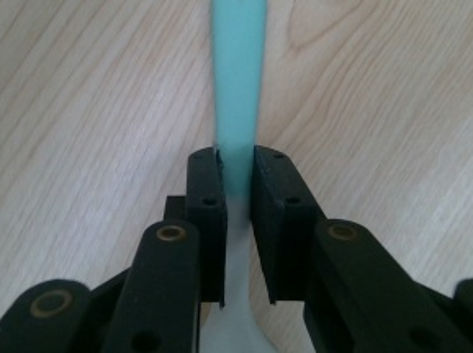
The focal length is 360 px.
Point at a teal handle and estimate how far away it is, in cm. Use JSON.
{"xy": [243, 58], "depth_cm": 9.5}
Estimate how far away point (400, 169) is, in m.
0.114
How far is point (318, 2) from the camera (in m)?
0.118
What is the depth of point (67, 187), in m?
0.113
